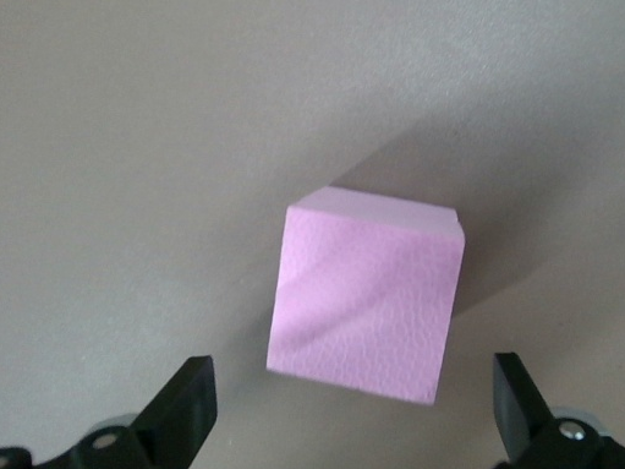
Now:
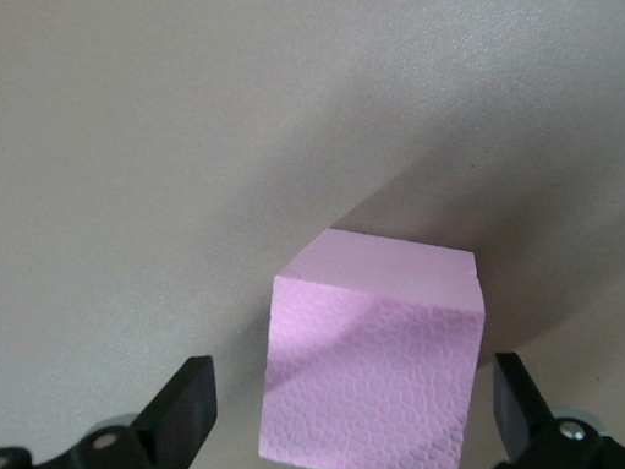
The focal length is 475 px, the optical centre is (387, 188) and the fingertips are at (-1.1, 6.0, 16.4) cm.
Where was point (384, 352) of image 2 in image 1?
[379, 273]
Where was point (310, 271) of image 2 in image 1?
[316, 206]
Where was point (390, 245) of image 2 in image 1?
[383, 199]
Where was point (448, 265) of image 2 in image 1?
[433, 214]
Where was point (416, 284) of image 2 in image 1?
[407, 220]
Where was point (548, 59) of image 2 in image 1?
[524, 42]
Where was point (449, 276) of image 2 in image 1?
[435, 219]
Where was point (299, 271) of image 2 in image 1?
[307, 206]
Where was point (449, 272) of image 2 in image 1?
[435, 217]
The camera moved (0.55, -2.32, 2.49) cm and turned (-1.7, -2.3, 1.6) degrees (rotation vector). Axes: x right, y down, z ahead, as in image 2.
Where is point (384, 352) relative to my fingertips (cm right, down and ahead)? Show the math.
Match in image 1: (379, 273)
Lens distortion: small
With the camera's turn undone = (379, 273) rotated by (1.7, 2.3, -1.6) degrees = (400, 258)
Parallax in y = 258 - 352 = -94 px
Pixels from centre = 258 - 188 = 70 px
Depth = (focal length * move down - pixels from centre * move ahead) / parallax = (475 * (-2.32) - 70 * 2.49) / (-94) = (-1102 - 174.3) / (-94) = -1276.3 / (-94) = 13.6 cm
Right of the camera = (x - centre x) * depth / focal length = (384 - 387) * 13.6 / 475 = -0.1 cm
Down from the camera = (y - centre y) * depth / focal length = (352 - 188) * 13.6 / 475 = 4.7 cm
Offset = (right, down, depth) - fingertips = (-0.1, 4.7, 13.6) - (-1.1, 6.0, 16.4) = (1.0, -1.3, -2.8) cm
Between the fingers? maybe
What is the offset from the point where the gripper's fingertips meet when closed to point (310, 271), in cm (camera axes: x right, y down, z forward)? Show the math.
Match in image 1: (316, 206)
Lens distortion: small
With the camera's turn undone = (316, 206) rotated by (1.7, 2.3, -1.6) degrees = (336, 194)
Parallax in y = 194 - 271 = -77 px
Pixels from centre = 194 - 188 = 6 px
Depth = (focal length * move down - pixels from centre * move ahead) / parallax = (475 * (-2.32) - 6 * 2.49) / (-77) = (-1102 - 14.94) / (-77) = -1116.94 / (-77) = 14.5 cm
Right of the camera = (x - centre x) * depth / focal length = (310 - 387) * 14.5 / 475 = -2.4 cm
Down from the camera = (y - centre y) * depth / focal length = (271 - 188) * 14.5 / 475 = 2.5 cm
Offset = (right, down, depth) - fingertips = (-2.4, 2.5, 14.5) - (-1.1, 6.0, 16.4) = (-1.3, -3.5, -1.9) cm
Between the fingers? no
